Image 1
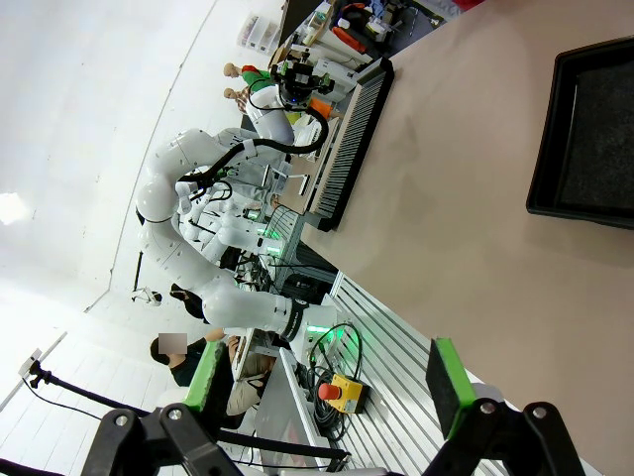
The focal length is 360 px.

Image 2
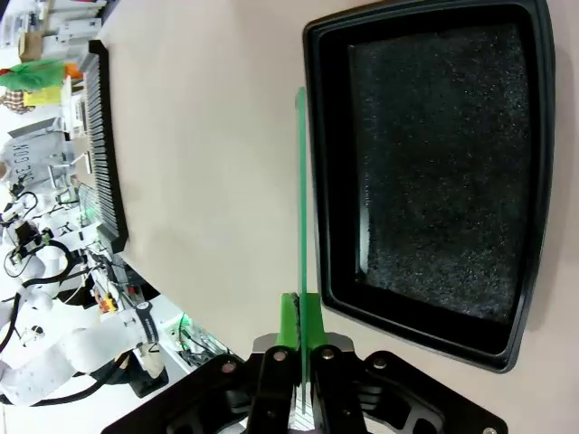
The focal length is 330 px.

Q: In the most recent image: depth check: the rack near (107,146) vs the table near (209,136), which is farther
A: the rack
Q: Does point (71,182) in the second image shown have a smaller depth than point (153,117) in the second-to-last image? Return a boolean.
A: true
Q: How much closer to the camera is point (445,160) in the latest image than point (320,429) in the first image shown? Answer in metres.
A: 0.72 m
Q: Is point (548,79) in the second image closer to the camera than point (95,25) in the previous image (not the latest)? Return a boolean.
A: true
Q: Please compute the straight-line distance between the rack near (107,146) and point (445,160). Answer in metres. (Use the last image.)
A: 0.67 m
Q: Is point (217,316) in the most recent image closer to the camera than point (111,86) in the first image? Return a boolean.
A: true
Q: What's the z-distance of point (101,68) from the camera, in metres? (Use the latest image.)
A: 0.56 m
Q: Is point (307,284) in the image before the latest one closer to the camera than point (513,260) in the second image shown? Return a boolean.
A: false
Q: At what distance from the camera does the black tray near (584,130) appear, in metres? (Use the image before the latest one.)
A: 0.26 m
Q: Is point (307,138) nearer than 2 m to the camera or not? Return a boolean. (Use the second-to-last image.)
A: false
